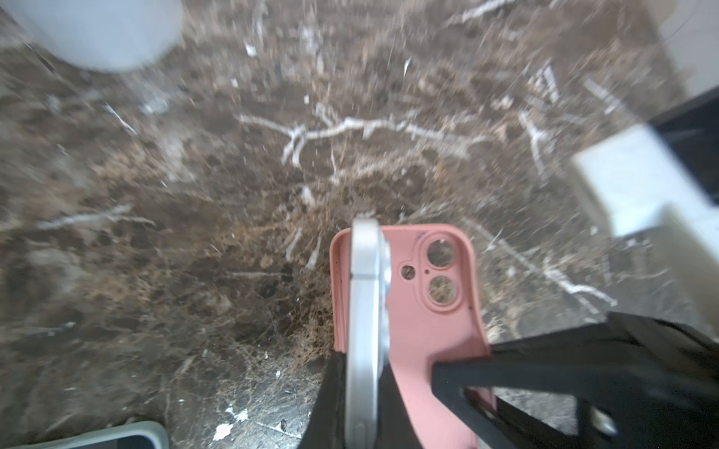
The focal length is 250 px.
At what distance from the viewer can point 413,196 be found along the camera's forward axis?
0.688ft

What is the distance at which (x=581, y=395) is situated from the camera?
87 mm

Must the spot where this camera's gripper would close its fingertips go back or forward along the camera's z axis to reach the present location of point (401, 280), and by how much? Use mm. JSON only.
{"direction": "forward", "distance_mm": 36}

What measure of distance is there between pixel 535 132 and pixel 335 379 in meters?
0.293

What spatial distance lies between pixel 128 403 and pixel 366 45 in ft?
0.977

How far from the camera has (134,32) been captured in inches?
6.50

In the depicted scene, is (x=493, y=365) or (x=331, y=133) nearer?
(x=493, y=365)

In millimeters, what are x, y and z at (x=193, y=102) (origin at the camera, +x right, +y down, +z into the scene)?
(-119, -84, 184)

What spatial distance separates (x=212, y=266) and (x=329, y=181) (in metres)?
0.098

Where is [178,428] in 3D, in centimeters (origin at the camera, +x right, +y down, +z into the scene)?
(-10.4, 11.1, 14.7)

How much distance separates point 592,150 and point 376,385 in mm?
103

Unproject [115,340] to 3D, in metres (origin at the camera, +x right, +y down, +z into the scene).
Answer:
(-0.141, 0.064, 0.148)

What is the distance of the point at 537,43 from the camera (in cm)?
28.5

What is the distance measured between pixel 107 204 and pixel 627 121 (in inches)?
19.95

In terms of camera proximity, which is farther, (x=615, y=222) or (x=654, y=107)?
(x=654, y=107)

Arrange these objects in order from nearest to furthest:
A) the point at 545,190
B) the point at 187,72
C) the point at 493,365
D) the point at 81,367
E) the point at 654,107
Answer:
1. the point at 493,365
2. the point at 81,367
3. the point at 187,72
4. the point at 545,190
5. the point at 654,107

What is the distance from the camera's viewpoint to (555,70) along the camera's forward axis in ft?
0.928

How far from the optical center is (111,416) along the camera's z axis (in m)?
0.141

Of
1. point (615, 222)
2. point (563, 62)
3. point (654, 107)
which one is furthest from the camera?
point (654, 107)

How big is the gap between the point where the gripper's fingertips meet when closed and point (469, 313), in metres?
0.064

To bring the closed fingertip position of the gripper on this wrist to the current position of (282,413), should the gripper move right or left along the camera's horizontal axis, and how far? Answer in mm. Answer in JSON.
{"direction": "left", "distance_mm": 46}

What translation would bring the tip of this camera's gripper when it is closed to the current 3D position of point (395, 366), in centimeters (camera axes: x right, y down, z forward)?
(2.2, 2.0, 4.0)

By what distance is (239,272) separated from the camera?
16.9 cm

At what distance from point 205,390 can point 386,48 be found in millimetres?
287

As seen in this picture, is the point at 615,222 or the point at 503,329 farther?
the point at 503,329

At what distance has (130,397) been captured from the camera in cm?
14.4

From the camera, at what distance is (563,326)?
22.0cm
